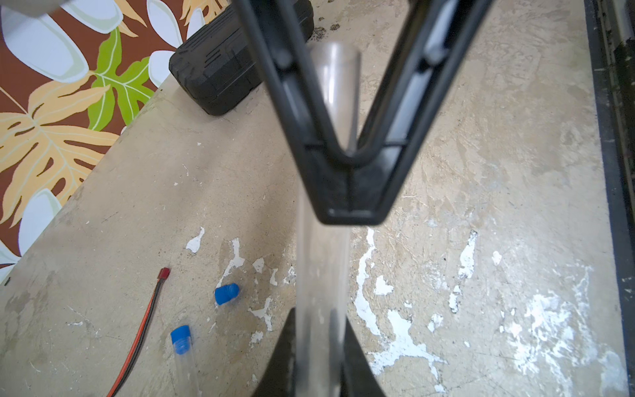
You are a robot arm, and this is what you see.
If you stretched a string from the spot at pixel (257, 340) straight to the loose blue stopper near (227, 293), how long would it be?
approximately 5.2 centimeters
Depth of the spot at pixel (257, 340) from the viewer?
approximately 20.8 centimeters
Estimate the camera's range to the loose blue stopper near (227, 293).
approximately 22.5 centimeters
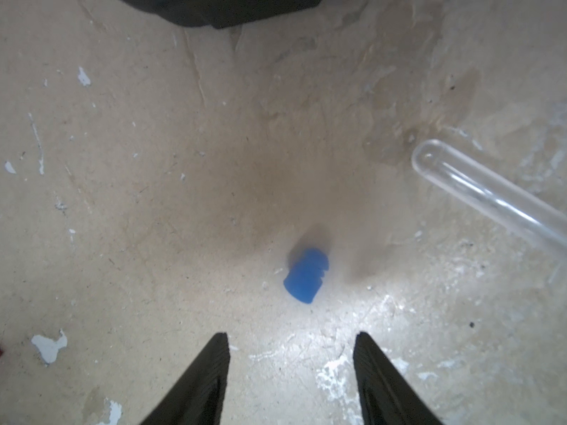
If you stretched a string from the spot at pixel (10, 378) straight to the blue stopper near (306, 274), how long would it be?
approximately 23.4 centimeters
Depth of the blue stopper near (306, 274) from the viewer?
approximately 10.6 centimeters
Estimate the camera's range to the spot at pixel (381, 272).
approximately 11.3 centimeters
